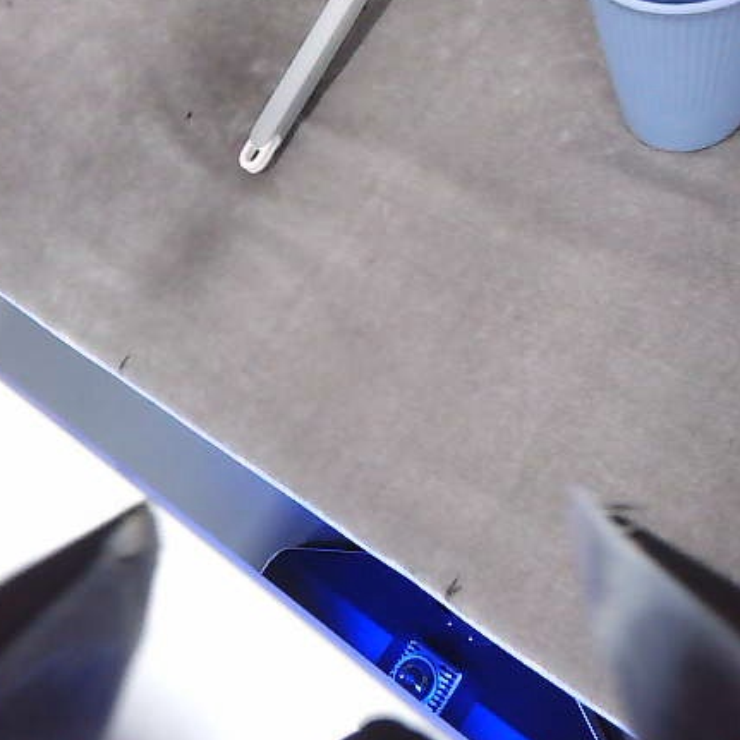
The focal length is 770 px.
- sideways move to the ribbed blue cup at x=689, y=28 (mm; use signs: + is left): -112
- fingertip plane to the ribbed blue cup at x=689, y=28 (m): 0.198
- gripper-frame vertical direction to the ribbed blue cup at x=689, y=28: up
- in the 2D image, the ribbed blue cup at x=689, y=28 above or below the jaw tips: above
